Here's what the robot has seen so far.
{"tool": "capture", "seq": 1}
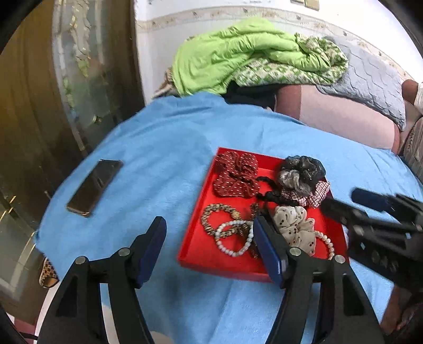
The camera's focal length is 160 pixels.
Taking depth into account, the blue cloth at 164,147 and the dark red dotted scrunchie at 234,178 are 0.204 meters apart.
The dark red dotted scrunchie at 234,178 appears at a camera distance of 0.282 meters.
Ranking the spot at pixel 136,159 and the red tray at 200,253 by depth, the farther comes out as the spot at pixel 136,159.
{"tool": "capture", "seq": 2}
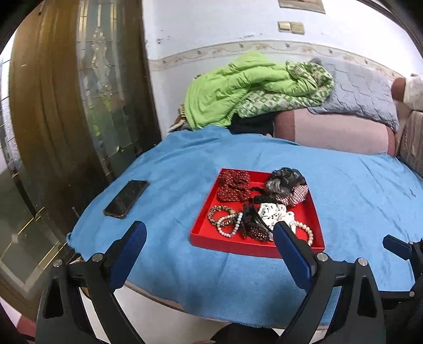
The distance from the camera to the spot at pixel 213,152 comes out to 0.629 meters.
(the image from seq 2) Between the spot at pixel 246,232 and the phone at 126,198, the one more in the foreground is the spot at pixel 246,232.
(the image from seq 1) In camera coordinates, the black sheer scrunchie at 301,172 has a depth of 0.242 meters.
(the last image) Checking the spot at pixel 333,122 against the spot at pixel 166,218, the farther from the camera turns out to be the spot at pixel 333,122.
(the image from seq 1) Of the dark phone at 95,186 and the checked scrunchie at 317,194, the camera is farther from the dark phone.
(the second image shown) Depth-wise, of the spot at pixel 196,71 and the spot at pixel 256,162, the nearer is the spot at pixel 256,162.
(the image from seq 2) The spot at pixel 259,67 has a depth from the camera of 0.678 meters.
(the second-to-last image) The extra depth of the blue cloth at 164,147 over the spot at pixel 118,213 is 0.146 meters.
